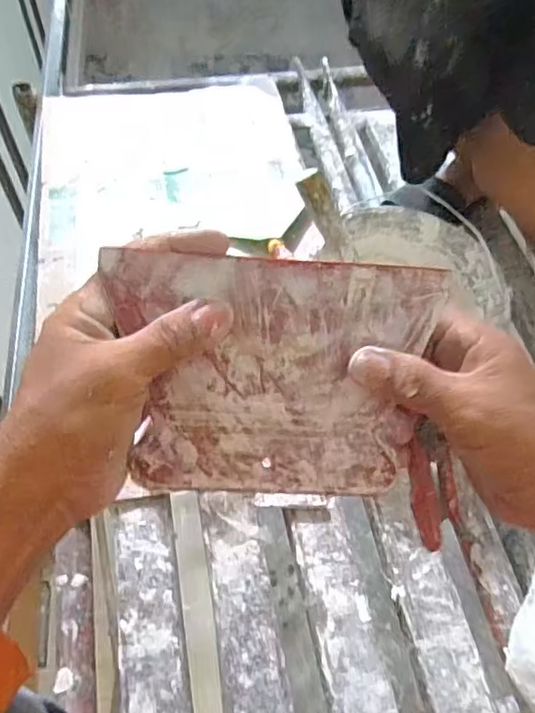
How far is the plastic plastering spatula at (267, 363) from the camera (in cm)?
28.4
